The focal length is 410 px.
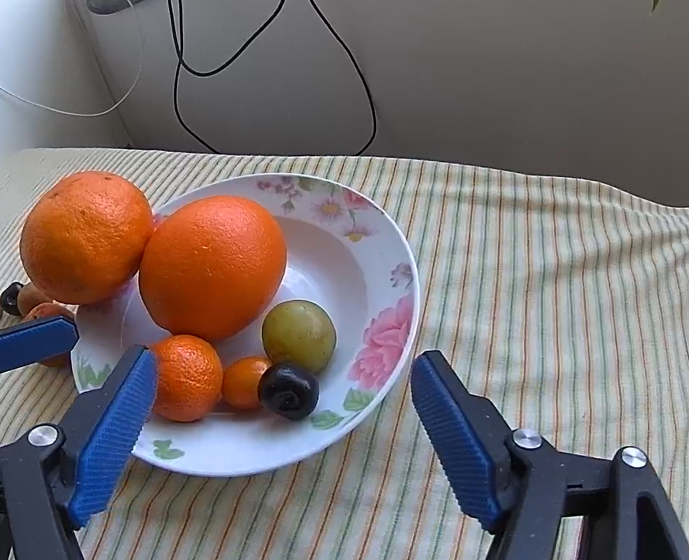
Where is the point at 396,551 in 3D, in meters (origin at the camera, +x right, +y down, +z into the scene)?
(0.025, 0.109, 0.140)

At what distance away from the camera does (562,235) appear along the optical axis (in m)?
0.235

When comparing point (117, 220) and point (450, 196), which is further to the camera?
point (450, 196)

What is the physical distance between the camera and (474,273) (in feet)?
0.745

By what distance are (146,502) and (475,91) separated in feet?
1.553

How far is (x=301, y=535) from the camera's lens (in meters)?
0.146

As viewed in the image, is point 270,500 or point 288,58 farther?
point 288,58

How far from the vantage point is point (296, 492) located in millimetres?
160

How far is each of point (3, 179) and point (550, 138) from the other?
0.672 m

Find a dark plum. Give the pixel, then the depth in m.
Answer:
(287, 389), 0.152 m

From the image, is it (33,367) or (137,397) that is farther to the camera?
(33,367)

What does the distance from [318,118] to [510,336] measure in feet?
1.308

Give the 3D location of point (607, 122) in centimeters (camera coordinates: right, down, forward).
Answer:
(31.7, -17.1, 38.6)

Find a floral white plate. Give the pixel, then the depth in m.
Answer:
(252, 463), 0.141 m

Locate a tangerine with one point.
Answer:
[185, 376]

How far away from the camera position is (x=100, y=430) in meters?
0.072

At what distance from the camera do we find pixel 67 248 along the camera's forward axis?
15.0cm

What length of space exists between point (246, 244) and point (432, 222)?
0.421ft

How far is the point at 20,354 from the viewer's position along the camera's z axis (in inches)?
5.04

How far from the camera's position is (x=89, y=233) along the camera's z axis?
0.509 feet
